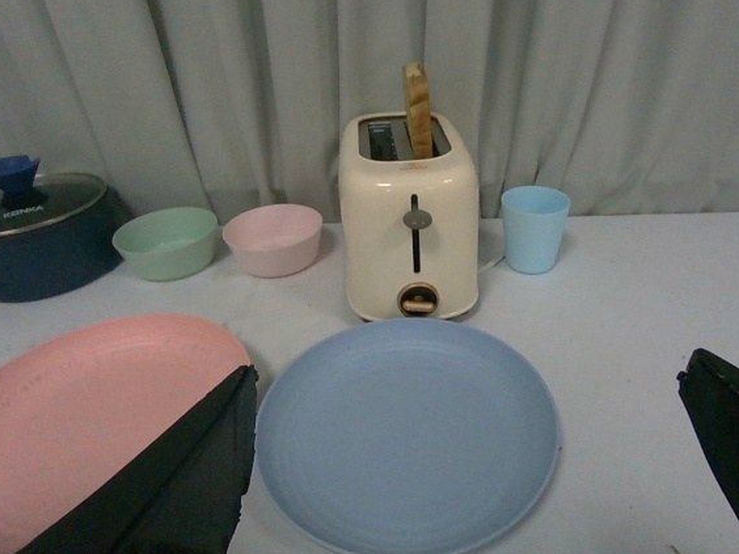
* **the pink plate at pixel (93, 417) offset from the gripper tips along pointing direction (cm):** 22
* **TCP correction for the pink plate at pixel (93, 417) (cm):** 27 left, 26 down
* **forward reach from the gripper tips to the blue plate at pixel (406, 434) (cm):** 20
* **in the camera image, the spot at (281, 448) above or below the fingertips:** below
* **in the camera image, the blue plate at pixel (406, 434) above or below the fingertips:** below
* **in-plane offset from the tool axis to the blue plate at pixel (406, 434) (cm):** 1 left, 26 down
